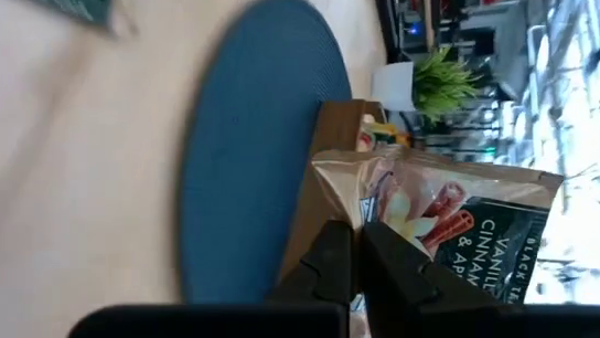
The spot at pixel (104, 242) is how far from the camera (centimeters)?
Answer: I'd say 16.7 centimeters.
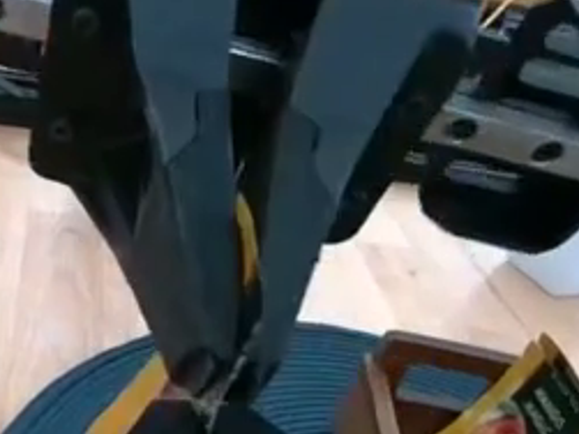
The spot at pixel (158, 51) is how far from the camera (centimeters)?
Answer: I'd say 13.0 centimeters.
